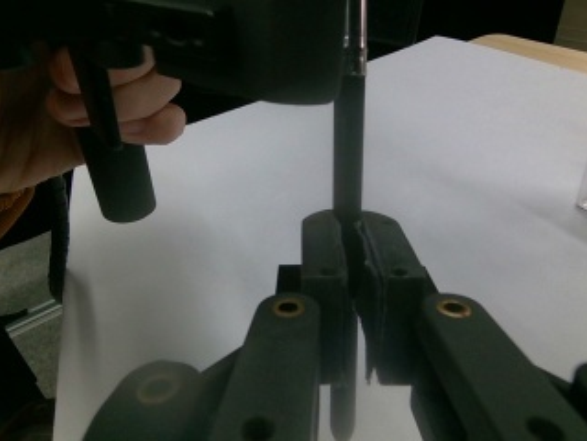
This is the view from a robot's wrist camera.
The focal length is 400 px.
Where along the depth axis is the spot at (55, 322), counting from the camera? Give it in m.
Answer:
1.262
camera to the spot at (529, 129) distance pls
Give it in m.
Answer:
0.324
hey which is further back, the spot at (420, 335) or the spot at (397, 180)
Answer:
spot at (397, 180)
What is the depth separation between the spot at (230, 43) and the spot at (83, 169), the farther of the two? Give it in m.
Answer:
0.379
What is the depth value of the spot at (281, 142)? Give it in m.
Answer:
0.399
